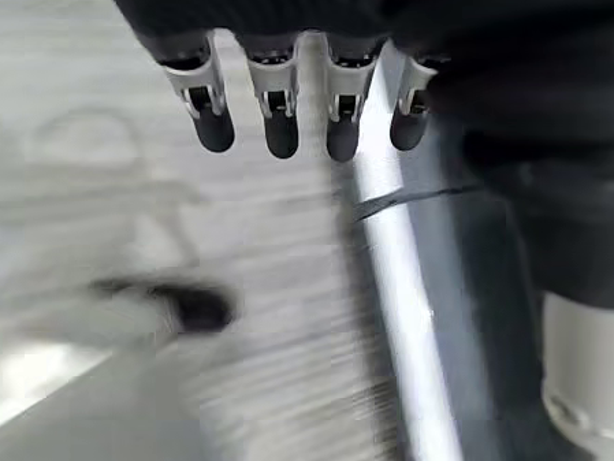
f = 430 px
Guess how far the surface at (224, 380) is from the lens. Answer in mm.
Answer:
~588mm.
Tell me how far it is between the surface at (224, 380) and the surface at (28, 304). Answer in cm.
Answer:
~25.4cm.
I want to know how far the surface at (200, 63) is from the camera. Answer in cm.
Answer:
~13.1cm.
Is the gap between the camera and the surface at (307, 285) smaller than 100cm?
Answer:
Yep.
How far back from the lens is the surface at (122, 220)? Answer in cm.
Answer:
~58.5cm.
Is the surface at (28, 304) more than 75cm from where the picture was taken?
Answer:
Nope.
